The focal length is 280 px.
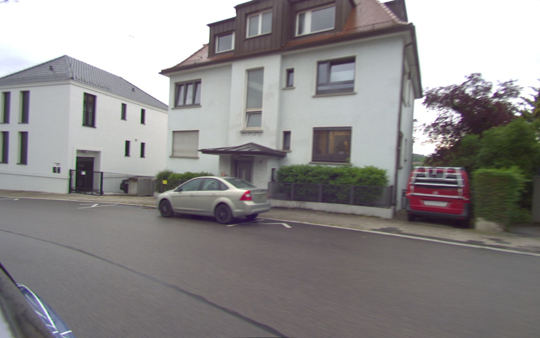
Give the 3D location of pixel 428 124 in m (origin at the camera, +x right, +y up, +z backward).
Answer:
(12.21, 3.17, -21.08)

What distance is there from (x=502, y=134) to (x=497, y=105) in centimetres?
455

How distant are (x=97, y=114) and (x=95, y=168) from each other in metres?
3.96

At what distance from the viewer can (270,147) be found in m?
13.7

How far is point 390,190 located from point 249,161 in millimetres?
6416

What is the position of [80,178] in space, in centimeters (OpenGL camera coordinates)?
(-1458, -77, -2210)

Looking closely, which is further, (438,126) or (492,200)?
(438,126)

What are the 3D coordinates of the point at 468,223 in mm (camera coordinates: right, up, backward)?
(6282, -1672, -8676)

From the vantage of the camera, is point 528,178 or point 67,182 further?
point 67,182

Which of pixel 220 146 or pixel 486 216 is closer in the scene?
pixel 486 216

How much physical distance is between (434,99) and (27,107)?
92.1ft

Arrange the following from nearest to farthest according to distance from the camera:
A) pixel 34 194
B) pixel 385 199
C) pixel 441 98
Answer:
pixel 385 199 → pixel 441 98 → pixel 34 194

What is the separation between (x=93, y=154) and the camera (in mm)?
21312

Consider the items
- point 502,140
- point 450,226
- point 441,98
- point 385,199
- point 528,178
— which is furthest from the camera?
point 441,98

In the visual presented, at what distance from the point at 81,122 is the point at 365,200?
64.1ft

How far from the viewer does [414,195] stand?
9.44 metres

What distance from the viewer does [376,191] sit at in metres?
10.5

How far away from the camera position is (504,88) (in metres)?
15.2

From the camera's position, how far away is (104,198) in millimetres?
17115

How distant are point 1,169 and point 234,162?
1958cm

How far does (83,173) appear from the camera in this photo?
2256 centimetres

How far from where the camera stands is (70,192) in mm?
19141

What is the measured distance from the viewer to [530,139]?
1213cm
